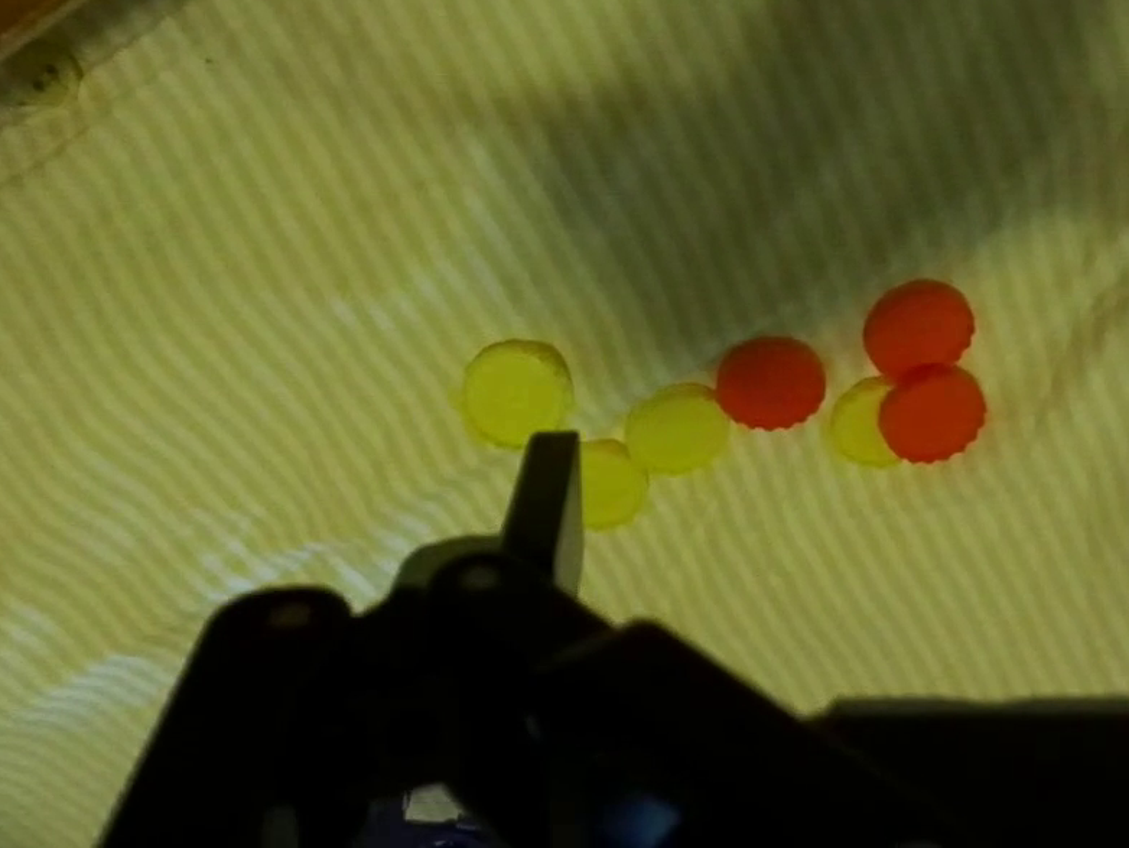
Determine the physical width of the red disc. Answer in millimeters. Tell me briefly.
Probably around 31 mm.
